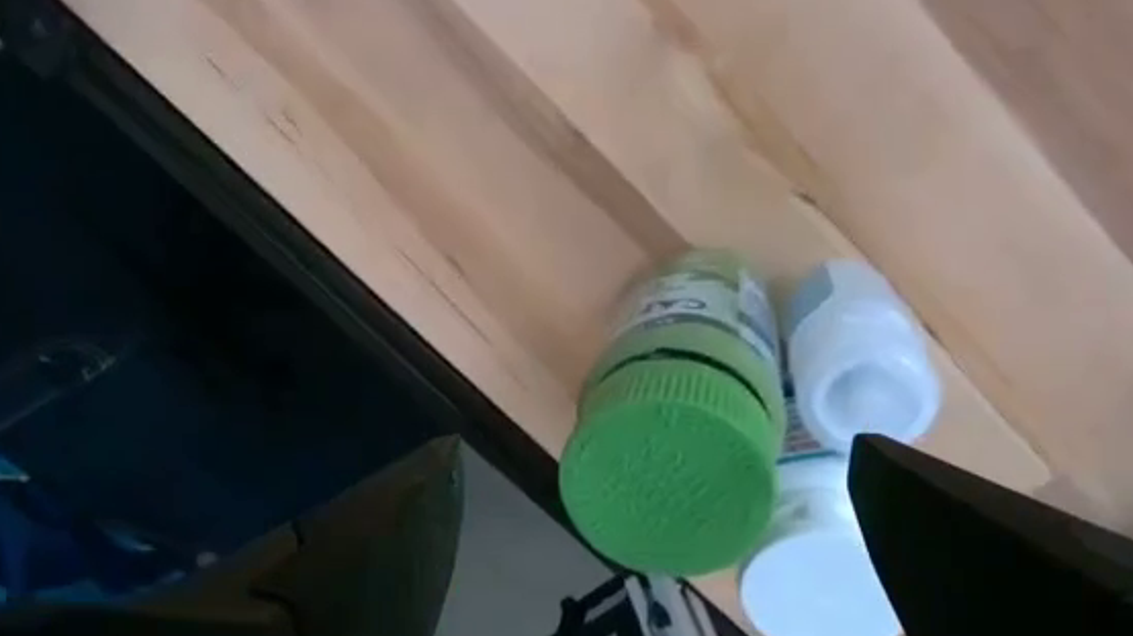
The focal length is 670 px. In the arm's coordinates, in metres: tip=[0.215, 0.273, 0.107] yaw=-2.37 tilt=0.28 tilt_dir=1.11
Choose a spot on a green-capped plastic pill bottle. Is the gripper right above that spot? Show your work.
Green-capped plastic pill bottle: at (677, 434)
Going straight down, the gripper lands at: (689, 397)
Offset right in the image ≈ -0.001 m
Offset up in the image ≈ -0.005 m
Image right, in the arm's axes = (cos(yaw), sin(yaw)) = (cos(-2.37), sin(-2.37)) = (-0.717, -0.697)
Image up, in the arm's axes = (-sin(yaw), cos(yaw)) = (0.697, -0.717)
Move = offset right × image right + offset up × image up = -0.001 × (-0.717, -0.697) + (-0.005) × (0.697, -0.717) = (-0.003, 0.004) m
Target = tip + move = (0.215, 0.273) + (-0.003, 0.004) = (0.212, 0.277) m
Length of the move = √((-0.003)² + 0.004²) = 0.005 m
Lined up (within 0.02 m)? 0.005 < 0.02, so yes
